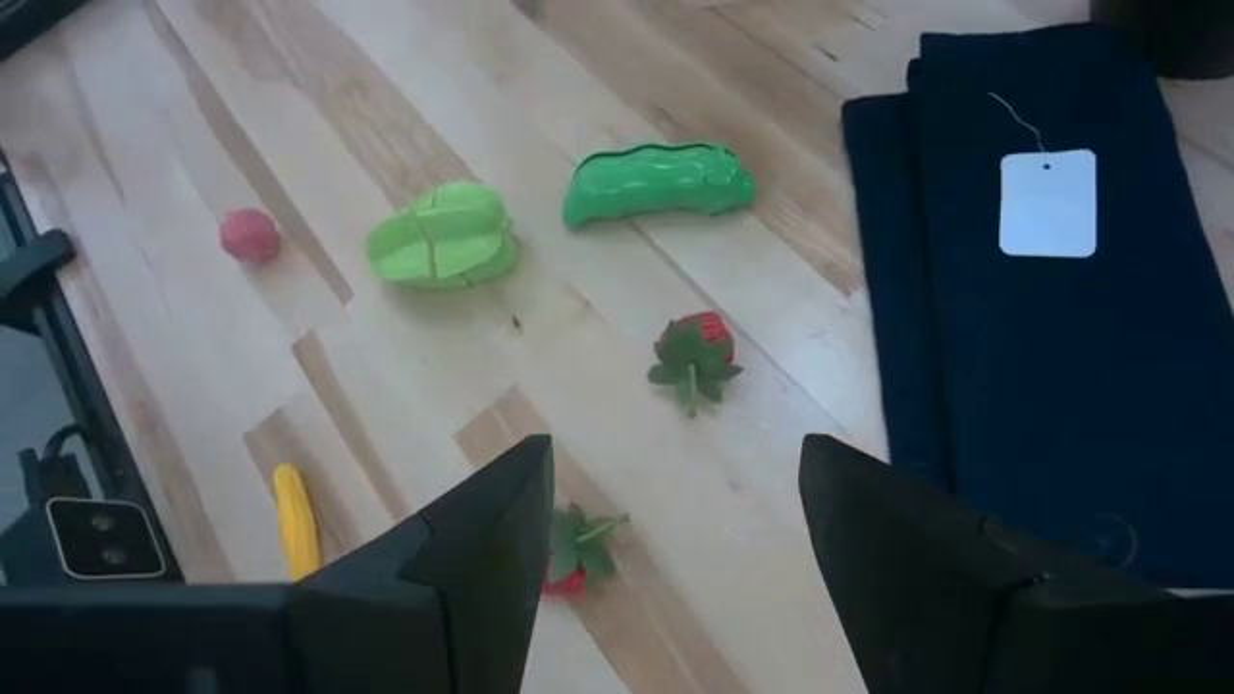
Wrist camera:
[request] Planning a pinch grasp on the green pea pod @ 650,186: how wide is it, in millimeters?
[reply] Maybe 32 millimeters.
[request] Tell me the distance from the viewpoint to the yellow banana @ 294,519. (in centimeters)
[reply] Its depth is about 28.3 centimeters.
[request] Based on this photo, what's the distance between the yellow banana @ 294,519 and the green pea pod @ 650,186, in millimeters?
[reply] Around 224 millimeters.
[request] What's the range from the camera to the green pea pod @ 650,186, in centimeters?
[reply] Maybe 29.4 centimeters.
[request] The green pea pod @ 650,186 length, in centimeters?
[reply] It's about 8.7 centimeters long.
